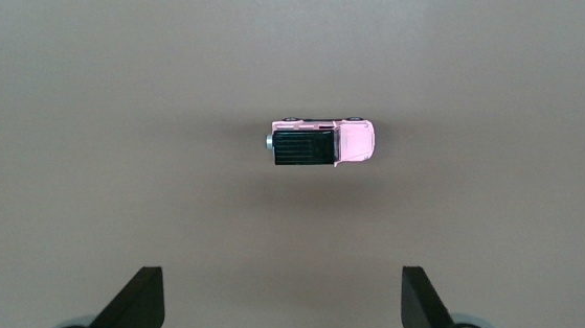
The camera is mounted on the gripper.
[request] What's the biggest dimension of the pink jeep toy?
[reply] 0.128 m.
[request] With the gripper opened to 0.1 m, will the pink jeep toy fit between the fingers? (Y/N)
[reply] Y.
